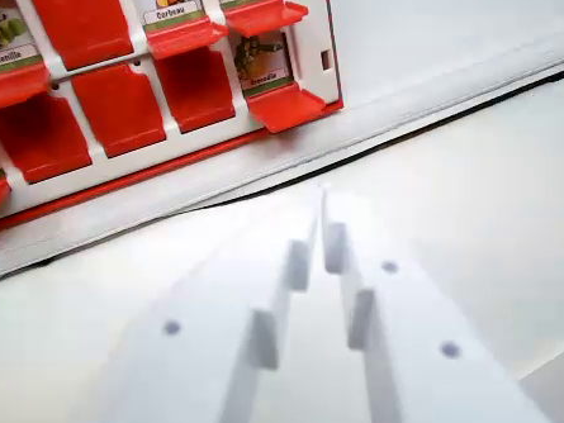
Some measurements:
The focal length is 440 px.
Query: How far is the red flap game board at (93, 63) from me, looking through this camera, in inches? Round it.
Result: 6 inches
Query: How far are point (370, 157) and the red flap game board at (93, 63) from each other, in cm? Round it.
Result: 14 centimetres
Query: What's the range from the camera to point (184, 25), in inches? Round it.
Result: 7 inches
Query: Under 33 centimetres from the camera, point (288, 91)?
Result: Yes
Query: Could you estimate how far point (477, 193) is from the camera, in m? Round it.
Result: 0.23 metres
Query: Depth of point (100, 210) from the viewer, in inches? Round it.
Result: 8 inches
